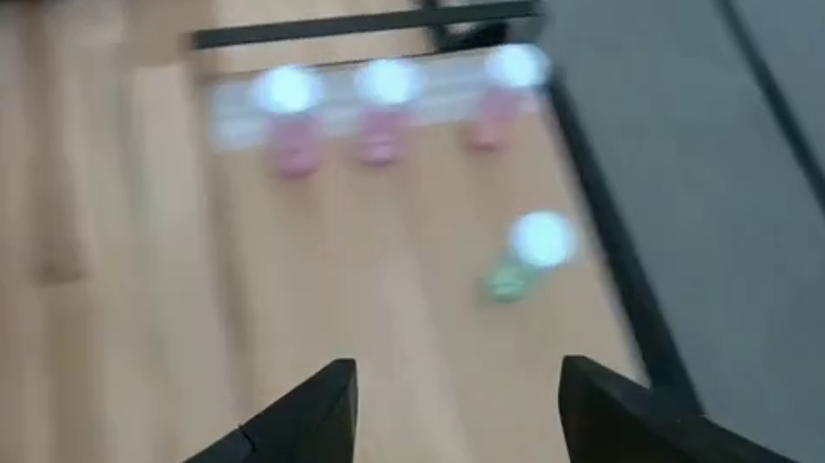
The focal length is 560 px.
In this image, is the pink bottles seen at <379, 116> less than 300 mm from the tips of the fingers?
Yes
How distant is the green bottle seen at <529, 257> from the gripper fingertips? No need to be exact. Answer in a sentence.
The distance separating the green bottle seen at <529, 257> from the fingertips is 142 mm.
